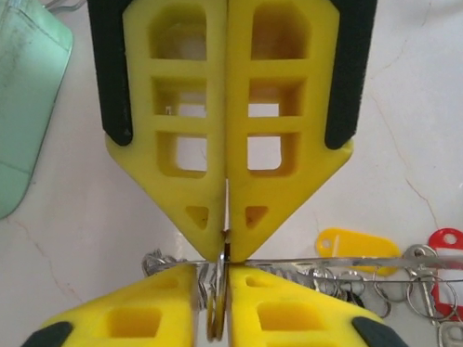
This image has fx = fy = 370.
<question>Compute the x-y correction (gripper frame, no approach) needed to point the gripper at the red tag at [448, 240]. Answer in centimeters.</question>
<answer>right by 13.6 centimeters; down by 6.6 centimeters</answer>
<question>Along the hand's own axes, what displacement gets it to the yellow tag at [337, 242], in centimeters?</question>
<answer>right by 8.0 centimeters; down by 8.2 centimeters; forward by 11.3 centimeters</answer>
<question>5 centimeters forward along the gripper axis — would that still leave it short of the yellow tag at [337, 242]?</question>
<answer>yes</answer>
